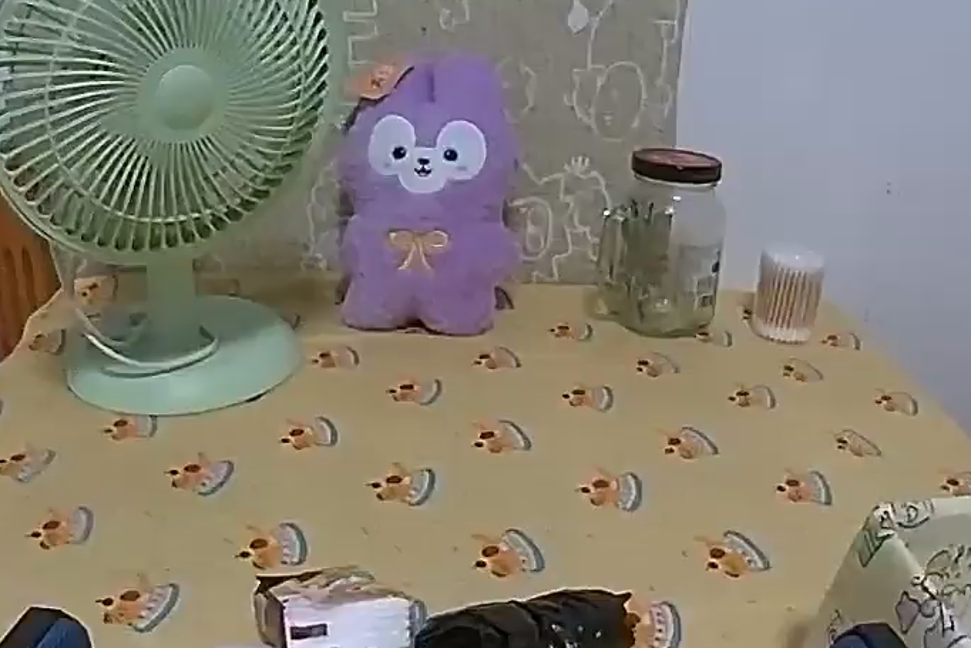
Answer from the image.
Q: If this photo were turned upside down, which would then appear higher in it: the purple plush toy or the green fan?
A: The purple plush toy
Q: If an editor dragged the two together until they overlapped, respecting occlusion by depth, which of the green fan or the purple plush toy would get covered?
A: The purple plush toy
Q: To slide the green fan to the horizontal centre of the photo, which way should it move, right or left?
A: Right
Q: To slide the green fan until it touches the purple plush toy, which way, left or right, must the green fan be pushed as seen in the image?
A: Right
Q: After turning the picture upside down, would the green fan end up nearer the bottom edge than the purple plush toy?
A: Yes
